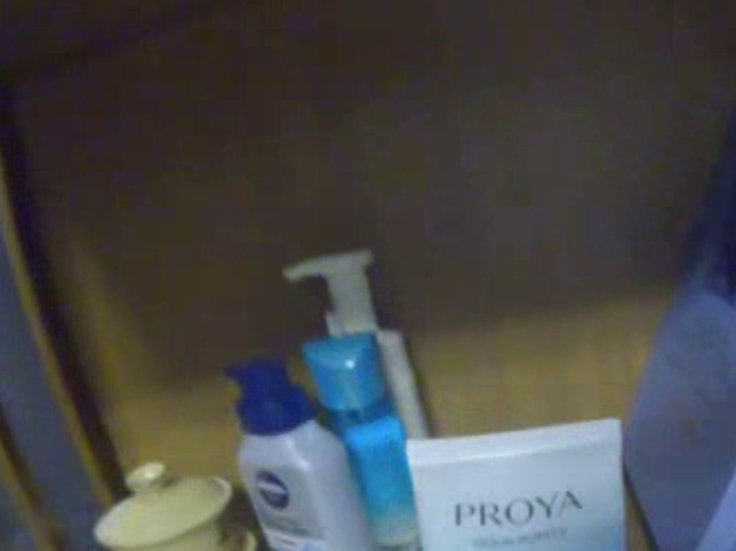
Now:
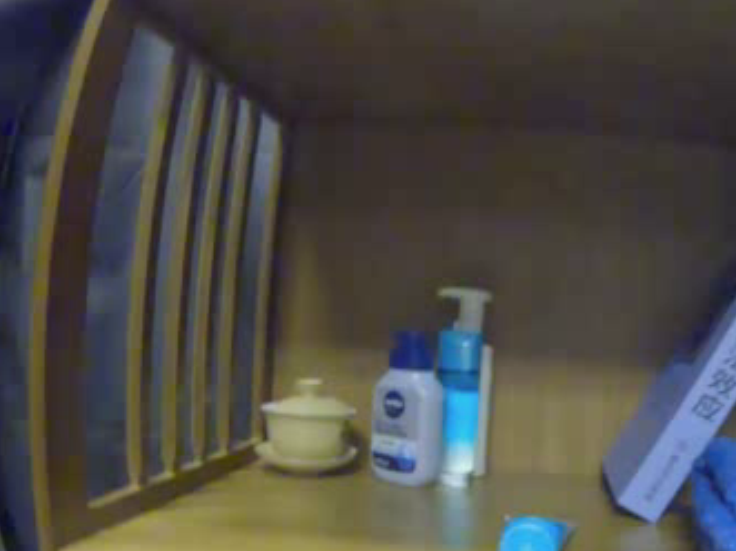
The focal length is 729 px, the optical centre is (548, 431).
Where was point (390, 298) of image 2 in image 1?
[226, 298]
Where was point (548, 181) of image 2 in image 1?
[403, 40]
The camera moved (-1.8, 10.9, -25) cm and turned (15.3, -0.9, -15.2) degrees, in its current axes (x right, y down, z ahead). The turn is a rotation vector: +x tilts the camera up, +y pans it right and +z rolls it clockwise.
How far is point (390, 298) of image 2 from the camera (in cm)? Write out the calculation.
Same point in image 1: (226, 298)
Lens distortion: too large to triangulate
Estimated depth ≈ 65.6 cm
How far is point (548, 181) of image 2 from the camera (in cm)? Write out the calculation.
Same point in image 1: (403, 40)
Lens distortion: too large to triangulate
Estimated depth ≈ 64.2 cm
